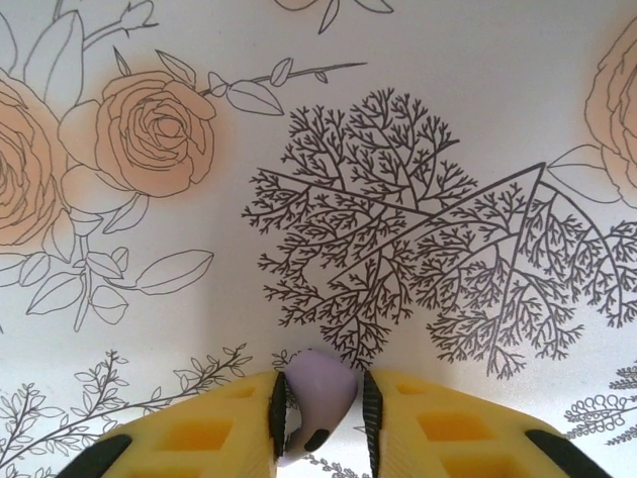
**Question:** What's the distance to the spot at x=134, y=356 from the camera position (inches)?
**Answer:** ~3.8 inches

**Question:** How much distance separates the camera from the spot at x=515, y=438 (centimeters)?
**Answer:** ~6.0 centimeters

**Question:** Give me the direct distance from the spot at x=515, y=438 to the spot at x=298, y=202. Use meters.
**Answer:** ~0.057 meters

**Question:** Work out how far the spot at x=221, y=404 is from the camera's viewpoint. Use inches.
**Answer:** ~2.9 inches

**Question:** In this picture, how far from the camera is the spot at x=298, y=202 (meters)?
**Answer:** ~0.084 meters

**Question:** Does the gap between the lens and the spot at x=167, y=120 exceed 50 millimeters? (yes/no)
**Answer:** yes

